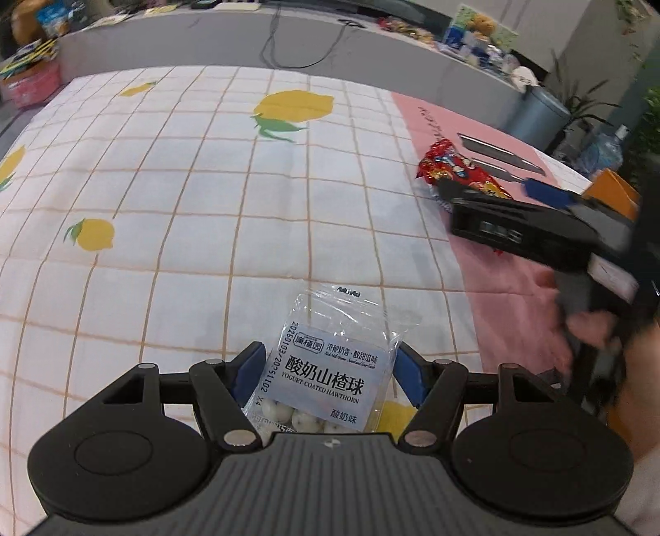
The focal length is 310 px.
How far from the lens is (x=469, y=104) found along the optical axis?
1.302 meters

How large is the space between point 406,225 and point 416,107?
24.9cm

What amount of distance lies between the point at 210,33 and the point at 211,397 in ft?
4.844

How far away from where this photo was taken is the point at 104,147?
0.219 m

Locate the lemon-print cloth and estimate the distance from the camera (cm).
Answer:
(206, 186), 21.9 cm

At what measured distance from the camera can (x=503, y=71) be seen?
3.911 ft

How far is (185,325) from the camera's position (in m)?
0.163

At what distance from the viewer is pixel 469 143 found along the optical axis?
36.0cm

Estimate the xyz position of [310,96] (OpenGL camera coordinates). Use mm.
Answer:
(-25, 216, -326)

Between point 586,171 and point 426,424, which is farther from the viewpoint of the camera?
point 586,171

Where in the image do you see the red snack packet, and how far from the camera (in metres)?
(450, 165), 0.269 metres

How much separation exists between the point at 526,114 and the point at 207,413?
5.713ft

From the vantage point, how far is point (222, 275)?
0.605 feet

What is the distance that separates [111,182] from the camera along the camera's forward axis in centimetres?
20.1

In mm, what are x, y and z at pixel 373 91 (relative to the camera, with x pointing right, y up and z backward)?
(60, 260, -376)

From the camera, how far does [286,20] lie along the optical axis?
95.0cm

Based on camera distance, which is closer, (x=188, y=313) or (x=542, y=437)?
(x=542, y=437)

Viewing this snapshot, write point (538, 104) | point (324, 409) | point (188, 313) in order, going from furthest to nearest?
point (538, 104) > point (188, 313) > point (324, 409)

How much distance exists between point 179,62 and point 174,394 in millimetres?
1544
